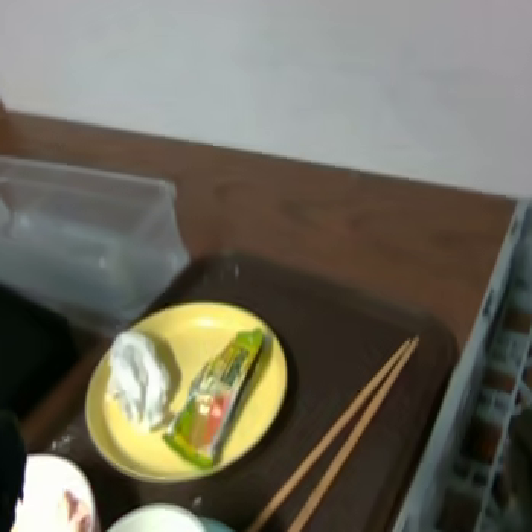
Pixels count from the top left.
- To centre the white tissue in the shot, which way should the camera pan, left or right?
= left
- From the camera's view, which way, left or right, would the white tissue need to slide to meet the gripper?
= right
